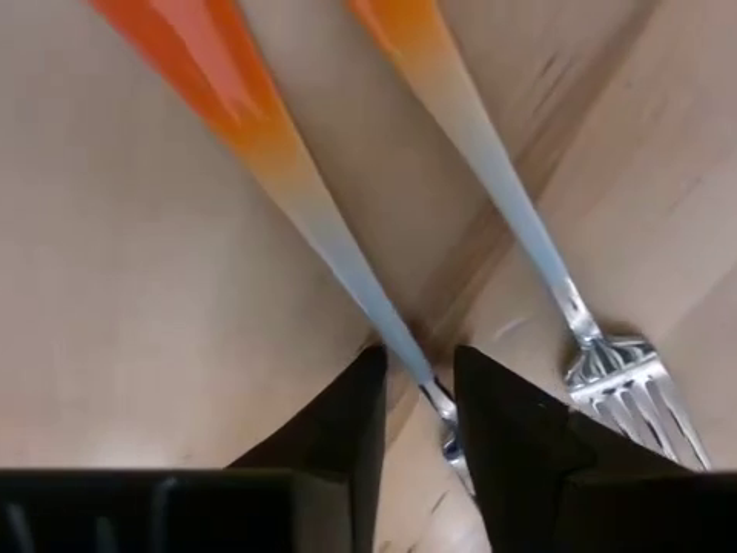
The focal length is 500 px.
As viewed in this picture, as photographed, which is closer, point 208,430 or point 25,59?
point 25,59

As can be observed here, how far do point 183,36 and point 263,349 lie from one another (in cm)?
5.6

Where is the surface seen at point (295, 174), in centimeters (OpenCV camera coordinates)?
(-1.1, -1.5, 7.4)

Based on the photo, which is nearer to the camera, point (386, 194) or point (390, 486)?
point (386, 194)

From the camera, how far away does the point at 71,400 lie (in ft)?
0.34

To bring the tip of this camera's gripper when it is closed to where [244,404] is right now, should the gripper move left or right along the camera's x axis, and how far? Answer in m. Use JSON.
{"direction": "left", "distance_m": 0.039}

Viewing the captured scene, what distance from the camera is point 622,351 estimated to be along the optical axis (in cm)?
9.9

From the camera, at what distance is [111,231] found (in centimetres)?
8.0

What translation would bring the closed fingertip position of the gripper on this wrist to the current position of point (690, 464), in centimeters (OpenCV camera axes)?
(6.8, 2.8, 1.4)

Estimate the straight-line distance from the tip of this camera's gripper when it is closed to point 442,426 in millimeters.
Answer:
16

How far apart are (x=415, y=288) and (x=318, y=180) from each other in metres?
0.03

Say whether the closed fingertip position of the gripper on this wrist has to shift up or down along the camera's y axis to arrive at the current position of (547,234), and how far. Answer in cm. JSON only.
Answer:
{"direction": "up", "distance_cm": 2.6}

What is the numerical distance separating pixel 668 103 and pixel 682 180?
0.55 inches

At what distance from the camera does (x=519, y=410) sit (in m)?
0.07

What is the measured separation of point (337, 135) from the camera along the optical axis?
0.07m

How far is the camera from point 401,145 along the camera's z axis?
7.3cm

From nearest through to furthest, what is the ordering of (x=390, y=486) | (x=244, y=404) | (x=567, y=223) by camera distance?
(x=567, y=223), (x=244, y=404), (x=390, y=486)

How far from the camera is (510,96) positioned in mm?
71

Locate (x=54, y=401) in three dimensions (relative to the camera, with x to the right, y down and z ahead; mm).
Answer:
(-64, 26, 103)

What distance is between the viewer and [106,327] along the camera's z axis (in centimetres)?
9.2

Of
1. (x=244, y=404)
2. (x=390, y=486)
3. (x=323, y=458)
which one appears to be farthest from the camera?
(x=390, y=486)

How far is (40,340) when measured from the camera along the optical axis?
9.3 centimetres

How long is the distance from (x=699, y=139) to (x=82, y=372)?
0.12 metres

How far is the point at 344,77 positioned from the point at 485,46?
0.02 meters

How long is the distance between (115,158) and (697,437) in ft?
0.45

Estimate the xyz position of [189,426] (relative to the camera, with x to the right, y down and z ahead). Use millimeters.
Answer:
(-39, 33, 110)
